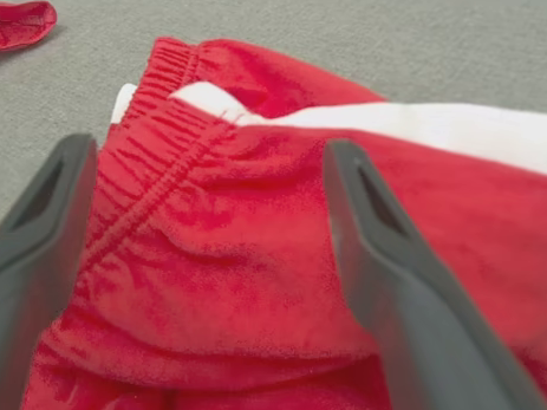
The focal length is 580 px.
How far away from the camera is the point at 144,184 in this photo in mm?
122

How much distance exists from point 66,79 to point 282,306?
0.23 metres

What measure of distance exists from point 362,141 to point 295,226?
2.5cm

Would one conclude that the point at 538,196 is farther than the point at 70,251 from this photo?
Yes

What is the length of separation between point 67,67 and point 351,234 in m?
0.27

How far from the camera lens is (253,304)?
0.381 feet

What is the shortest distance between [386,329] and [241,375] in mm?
46

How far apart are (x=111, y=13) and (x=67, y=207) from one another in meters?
0.31

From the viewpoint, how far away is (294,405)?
0.12 metres

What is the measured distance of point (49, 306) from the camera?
0.08 m

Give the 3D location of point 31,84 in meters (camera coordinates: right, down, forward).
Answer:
(-0.134, -0.066, 0.302)

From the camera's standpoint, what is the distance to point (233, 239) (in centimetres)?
11.7

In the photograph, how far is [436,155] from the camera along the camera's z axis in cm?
12.3

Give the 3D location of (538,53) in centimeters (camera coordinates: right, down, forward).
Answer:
(11.7, -6.7, 26.0)

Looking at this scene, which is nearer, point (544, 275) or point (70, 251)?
point (70, 251)

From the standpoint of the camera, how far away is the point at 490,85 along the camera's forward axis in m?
0.24

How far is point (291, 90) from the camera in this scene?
0.18 metres

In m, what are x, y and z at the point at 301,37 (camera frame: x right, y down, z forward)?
(0.015, -0.088, 0.295)

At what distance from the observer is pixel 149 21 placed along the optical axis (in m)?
0.34

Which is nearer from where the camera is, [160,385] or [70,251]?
[70,251]

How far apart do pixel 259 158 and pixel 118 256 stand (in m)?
0.04
